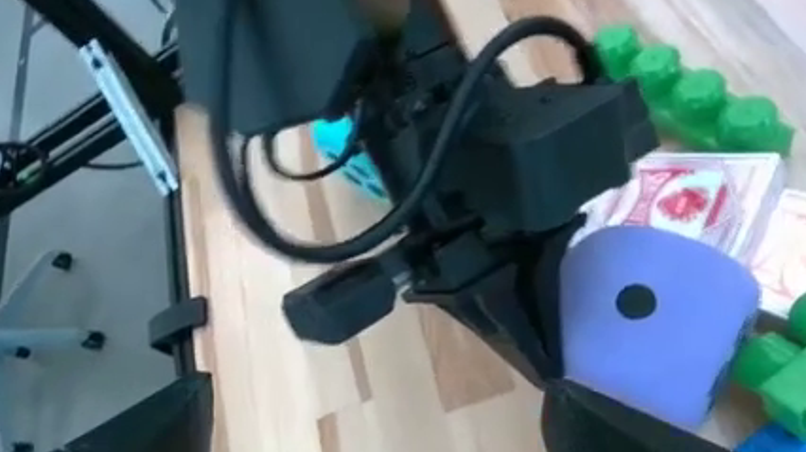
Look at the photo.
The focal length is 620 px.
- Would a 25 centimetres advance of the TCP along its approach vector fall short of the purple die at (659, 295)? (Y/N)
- N
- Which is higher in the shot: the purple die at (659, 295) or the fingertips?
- the purple die at (659, 295)
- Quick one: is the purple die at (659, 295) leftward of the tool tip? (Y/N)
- N
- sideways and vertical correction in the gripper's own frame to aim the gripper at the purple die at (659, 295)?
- right by 13.7 centimetres; down by 3.9 centimetres
